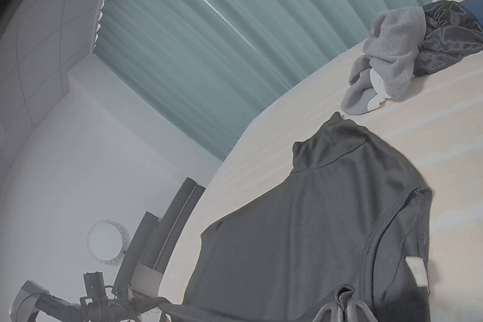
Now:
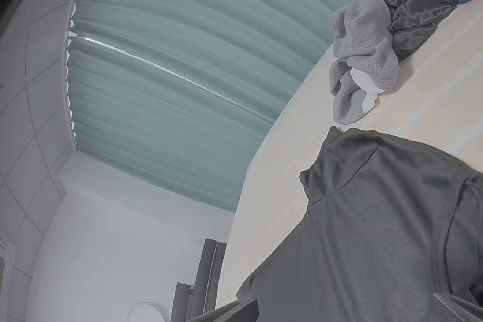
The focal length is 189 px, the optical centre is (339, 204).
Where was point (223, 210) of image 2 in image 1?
[212, 156]
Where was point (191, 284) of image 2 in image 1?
[160, 216]
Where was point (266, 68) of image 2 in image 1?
[302, 35]
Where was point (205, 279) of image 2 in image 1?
[174, 215]
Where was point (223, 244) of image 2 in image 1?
[202, 188]
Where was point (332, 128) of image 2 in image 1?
[336, 113]
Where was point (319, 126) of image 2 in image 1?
[327, 107]
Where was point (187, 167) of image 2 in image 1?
[193, 102]
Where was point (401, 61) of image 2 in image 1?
[416, 77]
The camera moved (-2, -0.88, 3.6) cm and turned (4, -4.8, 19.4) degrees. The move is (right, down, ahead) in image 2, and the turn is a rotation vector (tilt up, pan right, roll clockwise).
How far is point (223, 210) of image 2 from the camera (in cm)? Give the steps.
Same point in image 1: (212, 156)
Lens distortion: too large to triangulate
Estimated depth ≈ 248.1 cm
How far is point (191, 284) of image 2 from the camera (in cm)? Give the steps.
Same point in image 1: (160, 216)
Lens distortion: too large to triangulate
Estimated depth ≈ 179.6 cm
